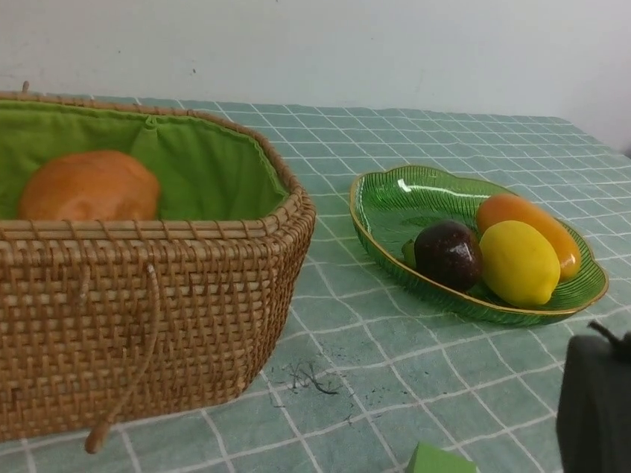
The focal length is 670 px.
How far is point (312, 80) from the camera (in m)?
0.888
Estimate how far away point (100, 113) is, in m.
0.437
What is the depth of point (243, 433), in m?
0.397
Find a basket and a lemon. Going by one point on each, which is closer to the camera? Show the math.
Basket: pixel (60, 326), depth: about 32.5 cm
Lemon: pixel (521, 261), depth: about 56.3 cm
Comparison: 32.5 < 56.3
Answer: basket
